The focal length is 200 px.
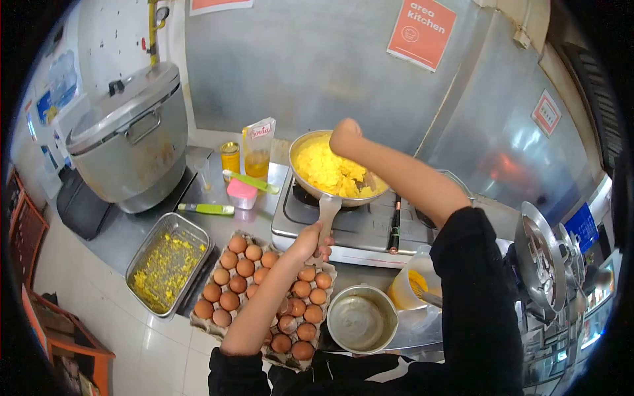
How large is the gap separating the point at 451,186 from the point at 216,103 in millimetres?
936

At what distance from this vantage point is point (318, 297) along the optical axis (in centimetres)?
45.2

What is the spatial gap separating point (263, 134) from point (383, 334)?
70.9 cm

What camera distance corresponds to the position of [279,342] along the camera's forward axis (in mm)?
353

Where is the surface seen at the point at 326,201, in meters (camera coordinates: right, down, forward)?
(0.022, -0.005, 0.468)

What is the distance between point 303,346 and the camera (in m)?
0.364

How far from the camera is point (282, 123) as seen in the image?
87.5cm

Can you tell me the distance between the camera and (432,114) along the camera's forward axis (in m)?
0.699

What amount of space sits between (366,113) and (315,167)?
1.255 feet

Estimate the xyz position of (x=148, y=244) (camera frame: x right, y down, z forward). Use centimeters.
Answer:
(-52.5, 12.9, 45.7)

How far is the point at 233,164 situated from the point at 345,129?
1.527ft

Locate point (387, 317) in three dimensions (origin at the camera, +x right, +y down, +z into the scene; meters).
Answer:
(0.201, 0.327, 0.489)

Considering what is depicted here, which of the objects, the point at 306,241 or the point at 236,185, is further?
the point at 236,185

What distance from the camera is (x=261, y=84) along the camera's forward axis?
69.3cm

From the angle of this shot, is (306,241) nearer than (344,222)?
Yes

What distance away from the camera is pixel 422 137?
80.5 centimetres

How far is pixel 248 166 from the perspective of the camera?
2.160ft

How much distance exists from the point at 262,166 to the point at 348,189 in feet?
1.031

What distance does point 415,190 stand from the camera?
23.9 cm

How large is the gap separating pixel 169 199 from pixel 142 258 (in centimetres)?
28.6
